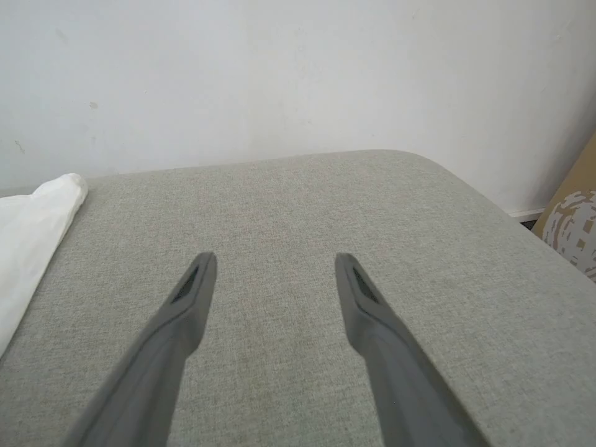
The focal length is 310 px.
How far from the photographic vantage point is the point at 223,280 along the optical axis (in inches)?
7.95

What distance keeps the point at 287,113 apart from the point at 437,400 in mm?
470

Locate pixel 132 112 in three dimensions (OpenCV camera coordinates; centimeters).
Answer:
(-23.8, -16.1, 42.0)

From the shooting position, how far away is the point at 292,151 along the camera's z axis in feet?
1.720

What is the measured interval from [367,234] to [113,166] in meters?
0.419

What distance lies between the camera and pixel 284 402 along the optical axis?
146 millimetres

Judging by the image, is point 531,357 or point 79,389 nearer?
point 79,389

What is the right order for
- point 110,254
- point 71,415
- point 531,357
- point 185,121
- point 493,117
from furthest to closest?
point 493,117 → point 185,121 → point 110,254 → point 531,357 → point 71,415

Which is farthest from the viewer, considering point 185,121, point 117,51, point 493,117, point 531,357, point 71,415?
point 493,117

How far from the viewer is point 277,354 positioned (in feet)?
0.540

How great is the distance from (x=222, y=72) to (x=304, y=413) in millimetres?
422

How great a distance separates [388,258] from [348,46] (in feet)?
1.141

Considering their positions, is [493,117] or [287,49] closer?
[287,49]

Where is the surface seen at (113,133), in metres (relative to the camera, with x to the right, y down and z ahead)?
(-0.274, -0.135, 0.431)

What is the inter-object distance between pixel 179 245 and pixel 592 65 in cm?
75.2

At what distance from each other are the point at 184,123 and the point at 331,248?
1.110 feet

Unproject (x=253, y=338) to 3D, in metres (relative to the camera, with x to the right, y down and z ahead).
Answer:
(-0.025, 0.065, 0.171)

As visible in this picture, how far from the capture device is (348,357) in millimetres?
167

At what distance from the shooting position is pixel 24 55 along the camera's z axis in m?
0.343

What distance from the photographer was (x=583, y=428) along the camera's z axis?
0.478ft

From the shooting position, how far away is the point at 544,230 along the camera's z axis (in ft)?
2.339

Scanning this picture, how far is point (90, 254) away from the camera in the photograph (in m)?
0.216
